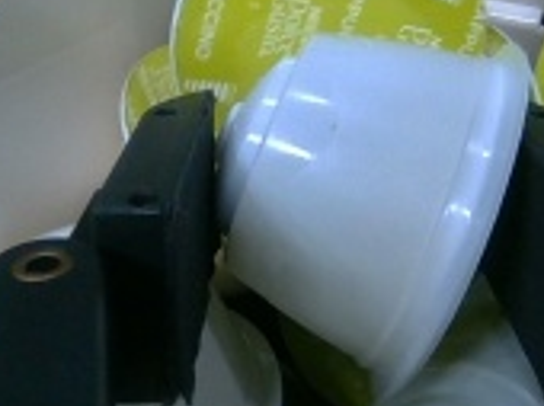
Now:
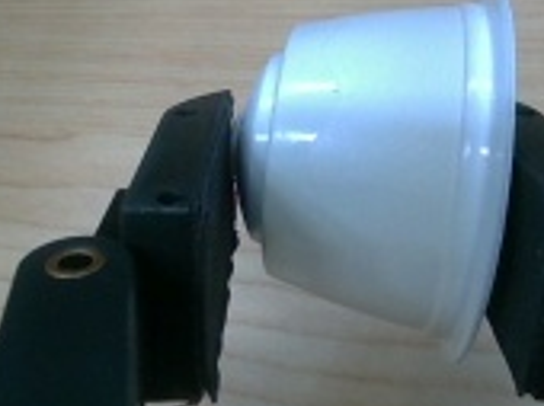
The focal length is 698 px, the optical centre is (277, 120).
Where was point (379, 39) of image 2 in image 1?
moved
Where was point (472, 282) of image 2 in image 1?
moved
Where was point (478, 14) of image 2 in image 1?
moved
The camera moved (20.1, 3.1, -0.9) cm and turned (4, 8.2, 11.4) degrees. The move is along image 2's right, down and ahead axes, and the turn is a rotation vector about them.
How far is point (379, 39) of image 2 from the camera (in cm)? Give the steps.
Same point in image 1: it moved, so can't triangulate
Depth ≈ 9.2 cm
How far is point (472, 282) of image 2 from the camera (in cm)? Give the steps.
Same point in image 1: it moved, so can't triangulate
Depth ≈ 8.1 cm
